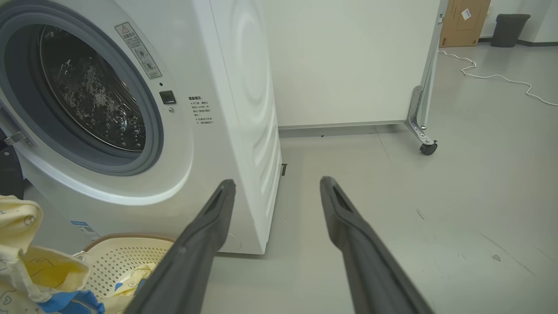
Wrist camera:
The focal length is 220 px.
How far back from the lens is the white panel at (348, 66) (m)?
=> About 0.871m.
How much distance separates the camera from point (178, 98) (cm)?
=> About 34.8cm.
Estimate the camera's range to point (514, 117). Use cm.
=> About 102.7cm.
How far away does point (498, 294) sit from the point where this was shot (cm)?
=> About 45.7cm.
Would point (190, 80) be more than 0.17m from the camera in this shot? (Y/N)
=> Y.
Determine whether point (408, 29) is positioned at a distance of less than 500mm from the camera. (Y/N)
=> N.
